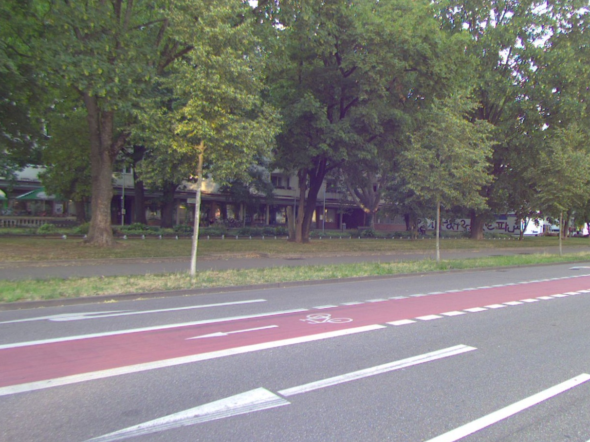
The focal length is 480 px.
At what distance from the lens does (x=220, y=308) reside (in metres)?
8.98

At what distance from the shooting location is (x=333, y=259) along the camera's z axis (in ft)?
61.0

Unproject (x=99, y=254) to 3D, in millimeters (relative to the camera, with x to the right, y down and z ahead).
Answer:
(-6354, 1051, 16317)

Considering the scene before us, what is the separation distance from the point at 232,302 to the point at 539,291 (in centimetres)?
734

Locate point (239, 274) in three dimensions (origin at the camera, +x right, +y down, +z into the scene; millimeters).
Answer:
(-1475, 1397, 13122)

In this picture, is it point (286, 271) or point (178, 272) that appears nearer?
point (178, 272)

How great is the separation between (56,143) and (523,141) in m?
23.8

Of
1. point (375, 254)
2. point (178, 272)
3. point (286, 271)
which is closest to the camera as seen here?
point (178, 272)

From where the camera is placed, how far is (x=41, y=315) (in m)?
8.35

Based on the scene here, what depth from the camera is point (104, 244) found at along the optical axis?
59.5ft

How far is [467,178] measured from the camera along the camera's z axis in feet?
59.3

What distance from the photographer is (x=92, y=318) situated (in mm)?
8009

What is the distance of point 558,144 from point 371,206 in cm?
2869

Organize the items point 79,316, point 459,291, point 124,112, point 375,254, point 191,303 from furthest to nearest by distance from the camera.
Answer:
1. point 375,254
2. point 124,112
3. point 459,291
4. point 191,303
5. point 79,316

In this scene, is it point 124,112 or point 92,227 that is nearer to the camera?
point 124,112

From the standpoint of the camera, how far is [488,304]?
9310 millimetres

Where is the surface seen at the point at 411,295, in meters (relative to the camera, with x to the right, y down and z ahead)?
(2.59, 1.59, 10.54)

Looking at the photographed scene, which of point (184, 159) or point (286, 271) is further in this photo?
point (286, 271)

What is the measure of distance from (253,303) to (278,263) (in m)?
6.54

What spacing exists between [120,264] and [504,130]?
67.2 ft

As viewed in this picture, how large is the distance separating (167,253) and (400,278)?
8.26 metres

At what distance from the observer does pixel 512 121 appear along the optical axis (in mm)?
25622

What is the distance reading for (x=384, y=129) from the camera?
18.6m
